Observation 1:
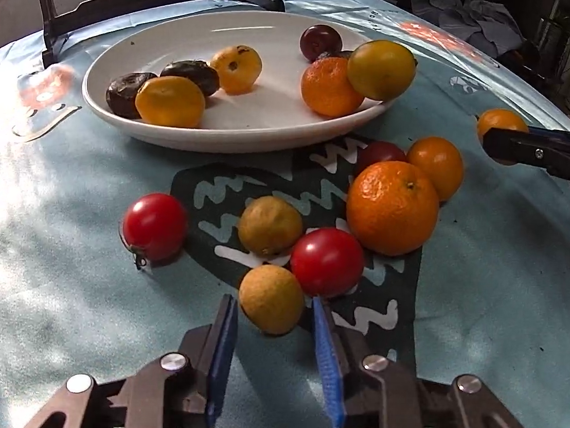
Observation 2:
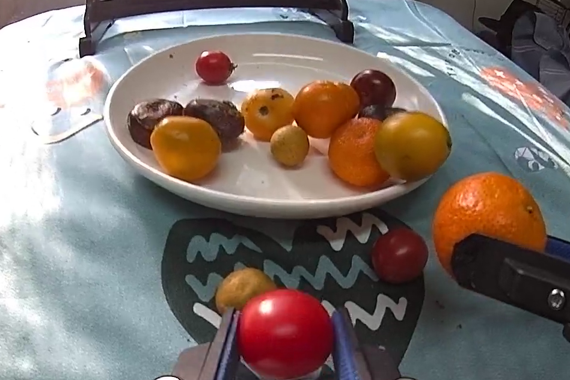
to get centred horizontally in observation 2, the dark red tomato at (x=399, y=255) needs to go left.
